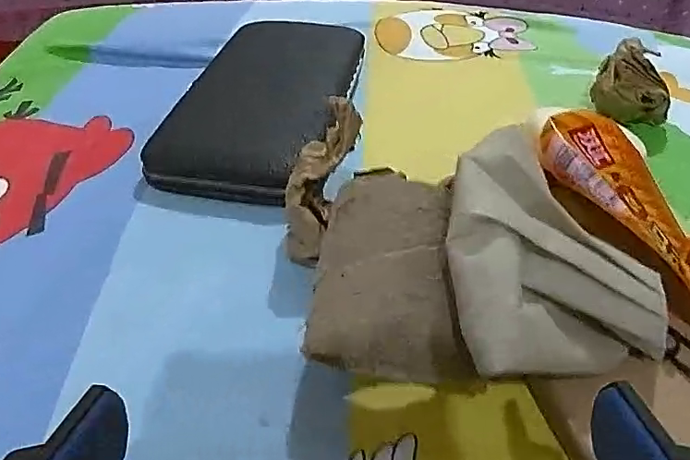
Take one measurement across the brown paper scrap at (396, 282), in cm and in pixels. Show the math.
Actual span ~ 5.8 cm
Edges: (389, 381), (404, 176)
Span in pixels = sqrt((404 - 389)**2 + (381 - 176)**2) = 206 px
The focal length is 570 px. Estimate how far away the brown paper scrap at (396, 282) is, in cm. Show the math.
Distance = focal length * actual span / span in pixels = 570 * 5.8 / 206 = 16.0 cm
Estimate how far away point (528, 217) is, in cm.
15.0
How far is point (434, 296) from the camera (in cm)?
14.8
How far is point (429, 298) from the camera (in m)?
0.149
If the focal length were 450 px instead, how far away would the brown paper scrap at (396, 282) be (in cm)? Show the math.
Distance = focal length * actual span / span in pixels = 450 * 5.8 / 206 = 12.7 cm
